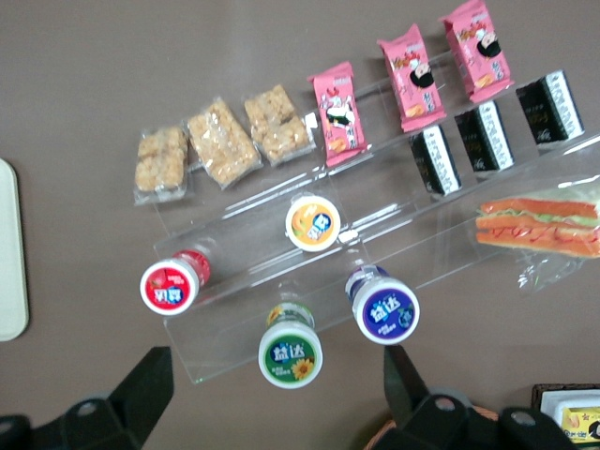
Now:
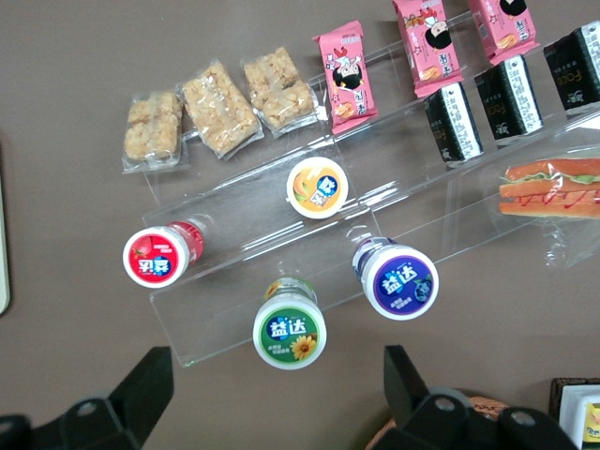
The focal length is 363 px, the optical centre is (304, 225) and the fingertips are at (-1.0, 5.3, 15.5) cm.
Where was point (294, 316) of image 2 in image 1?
[294, 342]
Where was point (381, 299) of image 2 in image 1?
[369, 326]
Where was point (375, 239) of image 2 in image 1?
[365, 268]
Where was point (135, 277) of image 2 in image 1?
[151, 306]
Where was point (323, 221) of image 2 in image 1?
[319, 252]
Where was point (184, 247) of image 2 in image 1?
[194, 278]
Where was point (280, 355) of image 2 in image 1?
[282, 376]
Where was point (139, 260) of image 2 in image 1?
[154, 290]
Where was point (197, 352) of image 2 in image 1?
[205, 370]
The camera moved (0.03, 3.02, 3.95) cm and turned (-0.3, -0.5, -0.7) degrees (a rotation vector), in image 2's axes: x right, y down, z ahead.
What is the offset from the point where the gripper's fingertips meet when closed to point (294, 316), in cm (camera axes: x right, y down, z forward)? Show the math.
Match in image 1: (294, 342)
Lens distortion: small
Corrected for the turn = (294, 342) rotated by (0.3, 0.5, 0.7) degrees = (296, 340)
Shift in y = 340 - 316 = 24 px
Pixels from centre = 340 - 225 = 115 px
Depth = (focal length * move down - pixels from centre * move ahead) / shift = (363 * 3.02 - 115 * 3.95) / 24 = (1096.26 - 454.25) / 24 = 642.01 / 24 = 26.8 cm
Right of the camera = (x - centre x) * depth / focal length = (294 - 304) * 26.8 / 363 = -0.7 cm
Down from the camera = (y - centre y) * depth / focal length = (316 - 225) * 26.8 / 363 = 6.7 cm
From the fingertips = (right, down, depth) - fingertips = (-0.7, 6.7, 26.8) - (-1.0, 5.3, 15.5) = (0.3, 1.4, 11.3) cm
Between the fingers? no
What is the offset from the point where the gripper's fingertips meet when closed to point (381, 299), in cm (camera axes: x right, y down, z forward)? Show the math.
Match in image 1: (369, 326)
Lens distortion: small
Corrected for the turn = (369, 326) rotated by (0.3, 0.5, 0.7) degrees = (371, 325)
Shift in y = 325 - 299 = 26 px
Pixels from centre = 325 - 225 = 100 px
Depth = (focal length * move down - pixels from centre * move ahead) / shift = (363 * 3.02 - 100 * 3.95) / 26 = (1096.26 - 395) / 26 = 701.26 / 26 = 27.0 cm
Right of the camera = (x - centre x) * depth / focal length = (381 - 304) * 27.0 / 363 = 5.7 cm
Down from the camera = (y - centre y) * depth / focal length = (299 - 225) * 27.0 / 363 = 5.5 cm
From the fingertips = (right, down, depth) - fingertips = (5.7, 5.5, 27.0) - (-1.0, 5.3, 15.5) = (6.7, 0.2, 11.5) cm
Between the fingers? no
